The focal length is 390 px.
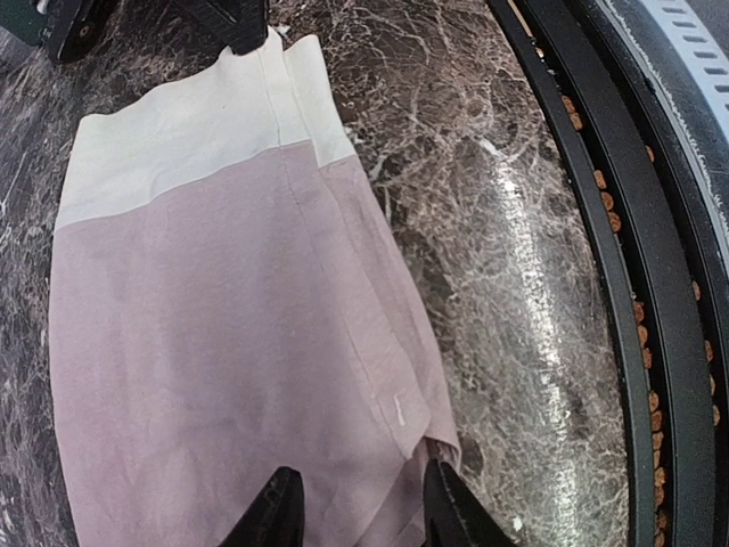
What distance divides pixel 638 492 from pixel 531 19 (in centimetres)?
20.3

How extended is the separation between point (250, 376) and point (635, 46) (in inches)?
8.63

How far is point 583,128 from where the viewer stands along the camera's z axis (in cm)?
13.2

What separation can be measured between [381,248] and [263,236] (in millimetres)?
44

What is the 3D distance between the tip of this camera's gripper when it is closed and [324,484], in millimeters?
34

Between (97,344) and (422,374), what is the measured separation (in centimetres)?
13.8

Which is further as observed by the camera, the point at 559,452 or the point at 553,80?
the point at 553,80

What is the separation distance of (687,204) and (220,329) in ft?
0.614

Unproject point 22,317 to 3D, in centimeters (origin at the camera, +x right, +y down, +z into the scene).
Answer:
(-19.2, 2.4, 16.8)

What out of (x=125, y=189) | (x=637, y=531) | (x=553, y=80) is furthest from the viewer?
(x=125, y=189)

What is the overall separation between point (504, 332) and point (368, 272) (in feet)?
0.161

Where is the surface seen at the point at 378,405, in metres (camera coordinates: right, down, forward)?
(0.008, 0.042, 0.121)

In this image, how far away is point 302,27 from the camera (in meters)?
0.167

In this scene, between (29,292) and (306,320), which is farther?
(29,292)

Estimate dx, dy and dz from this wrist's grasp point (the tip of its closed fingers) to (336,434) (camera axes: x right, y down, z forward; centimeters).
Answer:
(-0.8, -0.2, 2.9)

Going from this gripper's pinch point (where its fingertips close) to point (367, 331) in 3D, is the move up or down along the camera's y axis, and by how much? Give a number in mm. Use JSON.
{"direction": "up", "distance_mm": 36}

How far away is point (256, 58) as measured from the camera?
16.4 cm

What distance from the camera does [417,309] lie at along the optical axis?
127 millimetres

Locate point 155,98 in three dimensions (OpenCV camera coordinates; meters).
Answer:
(-0.107, -0.094, 0.176)

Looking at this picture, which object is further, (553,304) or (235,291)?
(235,291)

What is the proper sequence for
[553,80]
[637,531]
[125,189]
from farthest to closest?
1. [125,189]
2. [553,80]
3. [637,531]

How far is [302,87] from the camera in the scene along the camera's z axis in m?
0.155

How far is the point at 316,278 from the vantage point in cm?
13.5

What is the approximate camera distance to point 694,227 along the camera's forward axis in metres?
0.110

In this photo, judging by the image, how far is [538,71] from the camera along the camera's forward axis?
137 mm

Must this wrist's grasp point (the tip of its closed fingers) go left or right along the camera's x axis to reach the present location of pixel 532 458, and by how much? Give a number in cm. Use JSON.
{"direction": "right", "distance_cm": 5.5}

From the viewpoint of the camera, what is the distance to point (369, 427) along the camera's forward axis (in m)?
0.120
